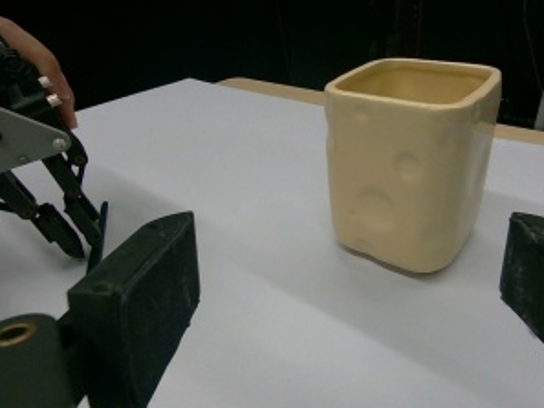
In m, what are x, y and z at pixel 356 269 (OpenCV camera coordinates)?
(0.055, 0.043, 0.254)

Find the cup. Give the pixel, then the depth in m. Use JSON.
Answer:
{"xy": [413, 161], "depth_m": 0.194}

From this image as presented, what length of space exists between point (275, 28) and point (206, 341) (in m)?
1.538

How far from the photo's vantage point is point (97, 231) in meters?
0.292

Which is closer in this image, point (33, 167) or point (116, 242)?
point (116, 242)

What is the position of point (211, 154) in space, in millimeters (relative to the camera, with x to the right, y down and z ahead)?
(-62, -52, 429)

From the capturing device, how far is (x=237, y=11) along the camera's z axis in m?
1.508

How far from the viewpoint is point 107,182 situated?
402mm

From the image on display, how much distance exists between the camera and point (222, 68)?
1.730 m

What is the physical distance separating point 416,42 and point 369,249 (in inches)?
79.13

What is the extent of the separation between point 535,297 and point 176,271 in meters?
0.076

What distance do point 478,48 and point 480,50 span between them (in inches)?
0.47

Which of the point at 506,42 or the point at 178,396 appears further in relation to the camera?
the point at 506,42

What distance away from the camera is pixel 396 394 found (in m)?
0.179

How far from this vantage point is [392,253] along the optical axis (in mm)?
235

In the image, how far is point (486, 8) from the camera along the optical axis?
161.5cm

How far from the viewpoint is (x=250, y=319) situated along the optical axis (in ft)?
0.756
